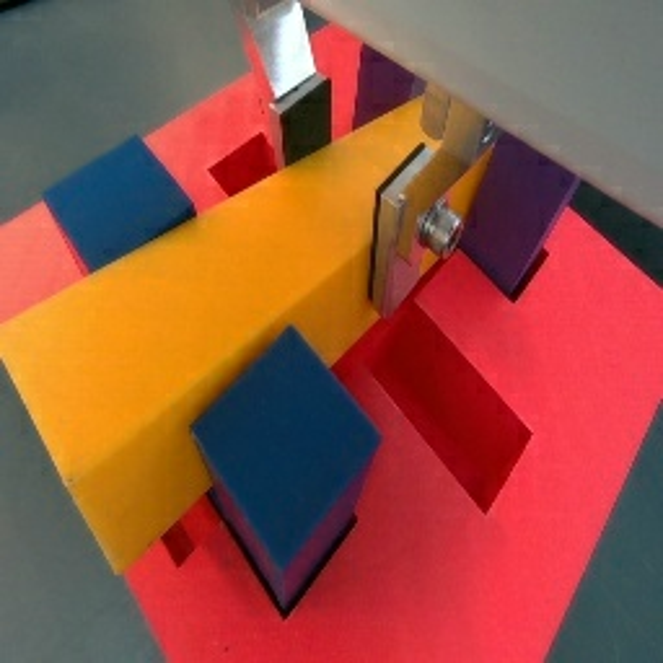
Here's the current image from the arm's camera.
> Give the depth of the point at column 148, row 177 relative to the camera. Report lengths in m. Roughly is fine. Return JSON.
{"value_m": 0.11}
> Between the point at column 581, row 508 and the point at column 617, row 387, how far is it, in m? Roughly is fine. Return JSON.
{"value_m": 0.05}
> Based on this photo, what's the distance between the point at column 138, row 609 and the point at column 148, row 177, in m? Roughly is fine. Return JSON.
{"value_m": 0.13}
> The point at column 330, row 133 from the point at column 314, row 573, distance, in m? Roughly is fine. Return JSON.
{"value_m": 0.11}
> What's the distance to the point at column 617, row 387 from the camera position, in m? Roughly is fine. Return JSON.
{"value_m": 0.17}
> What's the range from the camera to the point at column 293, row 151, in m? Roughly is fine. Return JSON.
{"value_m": 0.14}
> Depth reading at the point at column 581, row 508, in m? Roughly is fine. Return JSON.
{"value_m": 0.15}
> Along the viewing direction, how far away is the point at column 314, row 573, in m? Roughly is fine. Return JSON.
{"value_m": 0.13}
